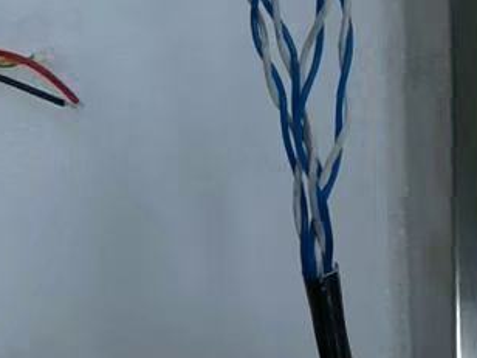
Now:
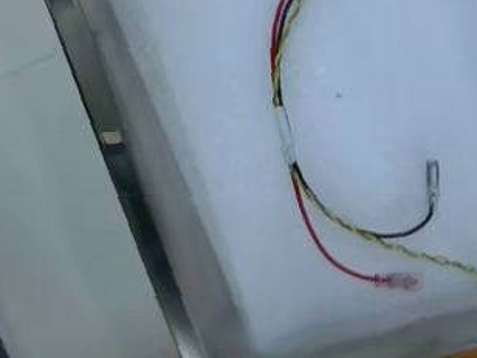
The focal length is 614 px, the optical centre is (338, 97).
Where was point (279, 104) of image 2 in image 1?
out of view
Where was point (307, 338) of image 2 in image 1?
out of view
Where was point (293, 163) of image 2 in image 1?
out of view
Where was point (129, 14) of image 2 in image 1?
out of view
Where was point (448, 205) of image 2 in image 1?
out of view
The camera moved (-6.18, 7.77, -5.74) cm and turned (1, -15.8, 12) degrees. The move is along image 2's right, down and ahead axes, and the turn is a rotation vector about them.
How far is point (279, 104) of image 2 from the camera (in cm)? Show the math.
Match in image 1: out of view, so can't triangulate
Estimated depth: about 25.3 cm
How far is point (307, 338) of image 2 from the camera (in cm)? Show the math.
Match in image 1: out of view, so can't triangulate
Estimated depth: about 26.9 cm
